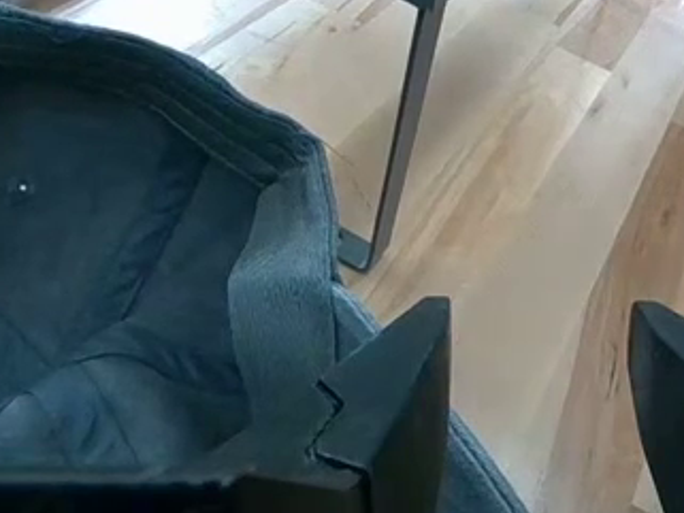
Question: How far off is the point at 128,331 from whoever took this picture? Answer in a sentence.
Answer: Seen from the camera, the point at 128,331 lies at a depth of 24.8 centimeters.

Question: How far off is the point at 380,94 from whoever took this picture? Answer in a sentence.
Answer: The estimated depth of the point at 380,94 from the camera is 36.8 centimeters.

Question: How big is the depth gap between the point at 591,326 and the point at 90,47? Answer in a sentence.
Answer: Behind the point at 90,47, at a greater camera distance, sits the point at 591,326, by 8.2 centimeters.

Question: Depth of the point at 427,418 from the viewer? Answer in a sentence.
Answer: From the lens, the point at 427,418 is about 8.1 centimeters away.

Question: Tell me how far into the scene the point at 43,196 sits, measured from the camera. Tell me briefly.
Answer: The depth of the point at 43,196 is 23.6 centimeters.

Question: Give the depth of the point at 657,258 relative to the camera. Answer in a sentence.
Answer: From the viewpoint of this photo, the point at 657,258 is 31.3 centimeters away.

